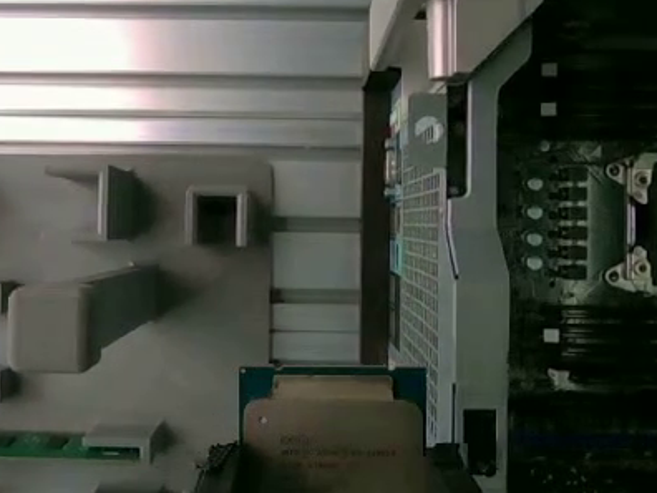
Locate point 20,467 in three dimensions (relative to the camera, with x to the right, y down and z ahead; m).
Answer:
(-0.171, 0.122, 0.361)

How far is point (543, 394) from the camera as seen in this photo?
35.5 cm

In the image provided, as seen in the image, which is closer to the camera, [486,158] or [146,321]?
[486,158]

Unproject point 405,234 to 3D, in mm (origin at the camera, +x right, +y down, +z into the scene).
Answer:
(35, -6, 305)

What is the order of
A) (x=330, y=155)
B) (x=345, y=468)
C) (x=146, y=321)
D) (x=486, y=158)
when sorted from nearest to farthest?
(x=345, y=468) < (x=486, y=158) < (x=146, y=321) < (x=330, y=155)

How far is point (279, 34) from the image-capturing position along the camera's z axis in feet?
1.20

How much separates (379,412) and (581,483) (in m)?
0.19

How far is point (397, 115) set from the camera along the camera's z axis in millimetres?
329

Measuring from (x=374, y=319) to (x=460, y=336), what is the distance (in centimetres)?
15.4

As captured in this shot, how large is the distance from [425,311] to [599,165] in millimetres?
161

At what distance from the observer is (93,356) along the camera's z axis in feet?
0.75

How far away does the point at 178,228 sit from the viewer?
1.184ft

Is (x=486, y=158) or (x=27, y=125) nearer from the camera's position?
(x=486, y=158)

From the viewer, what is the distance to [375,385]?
16.4 centimetres

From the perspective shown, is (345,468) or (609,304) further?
(609,304)

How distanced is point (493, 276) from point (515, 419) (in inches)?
7.13

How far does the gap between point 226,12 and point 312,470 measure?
28.2cm

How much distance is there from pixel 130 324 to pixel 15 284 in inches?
3.66

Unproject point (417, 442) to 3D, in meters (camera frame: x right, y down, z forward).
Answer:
(0.021, 0.046, 0.158)

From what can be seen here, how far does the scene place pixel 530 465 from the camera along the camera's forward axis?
0.33m

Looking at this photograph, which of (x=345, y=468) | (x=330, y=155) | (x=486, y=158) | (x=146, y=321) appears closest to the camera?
(x=345, y=468)

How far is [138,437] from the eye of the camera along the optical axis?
13.47 inches

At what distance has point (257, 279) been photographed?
36.4cm
